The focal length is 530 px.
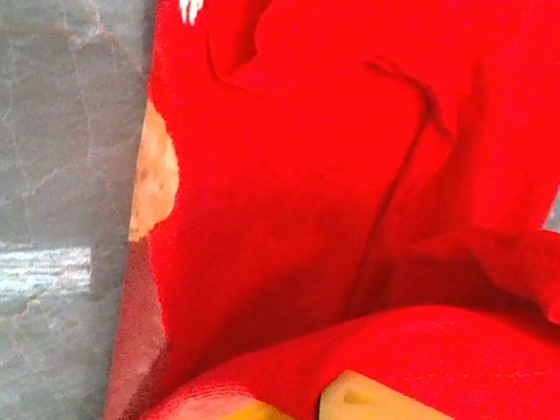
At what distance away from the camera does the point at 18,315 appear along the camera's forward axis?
188 mm

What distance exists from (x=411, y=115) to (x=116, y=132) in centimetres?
11.4

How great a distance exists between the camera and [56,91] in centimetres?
16.4

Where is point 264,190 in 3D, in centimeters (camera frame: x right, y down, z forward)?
(-0.6, -0.8, 20.1)

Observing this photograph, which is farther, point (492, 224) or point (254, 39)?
point (492, 224)

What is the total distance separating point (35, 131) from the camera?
0.547 ft

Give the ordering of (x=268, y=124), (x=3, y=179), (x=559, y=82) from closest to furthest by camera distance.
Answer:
1. (x=3, y=179)
2. (x=268, y=124)
3. (x=559, y=82)

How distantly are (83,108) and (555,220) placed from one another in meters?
0.252

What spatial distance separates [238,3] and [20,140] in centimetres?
8.0

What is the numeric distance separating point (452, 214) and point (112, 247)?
13.9 centimetres

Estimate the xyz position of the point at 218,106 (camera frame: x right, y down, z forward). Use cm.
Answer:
(-2.1, -3.5, 17.9)

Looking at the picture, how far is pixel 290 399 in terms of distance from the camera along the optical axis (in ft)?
0.268

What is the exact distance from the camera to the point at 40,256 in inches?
7.21

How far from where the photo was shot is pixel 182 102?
173mm

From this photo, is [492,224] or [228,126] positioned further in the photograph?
[492,224]

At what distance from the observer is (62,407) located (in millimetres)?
210

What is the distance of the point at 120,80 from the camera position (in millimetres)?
170

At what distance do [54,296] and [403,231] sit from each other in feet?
0.461

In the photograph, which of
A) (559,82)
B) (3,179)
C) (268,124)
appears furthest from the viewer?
(559,82)

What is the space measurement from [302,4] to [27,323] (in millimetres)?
146

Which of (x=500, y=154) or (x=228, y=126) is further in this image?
(x=500, y=154)

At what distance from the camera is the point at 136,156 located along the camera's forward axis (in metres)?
0.182

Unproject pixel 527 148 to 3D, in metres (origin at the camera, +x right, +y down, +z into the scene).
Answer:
(0.112, -0.028, 0.230)
